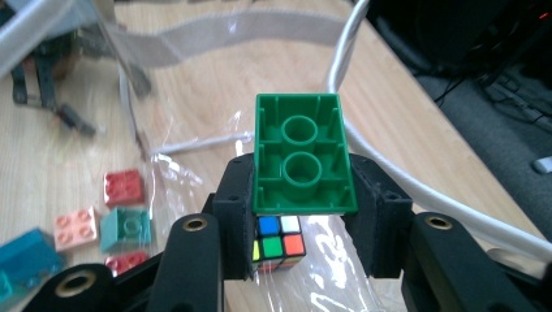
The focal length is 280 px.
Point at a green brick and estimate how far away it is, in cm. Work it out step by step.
Pixel: (302, 156)
Opposite edges: (254, 154), (348, 154)
Span in pixels = 348 − 254 = 94 px
Real span ≈ 3.0 cm
Distance = focal length × real span / span in pixels = 280 × 3.0 / 94 = 8.9 cm
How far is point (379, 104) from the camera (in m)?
0.419
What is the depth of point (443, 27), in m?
1.370
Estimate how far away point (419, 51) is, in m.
1.557
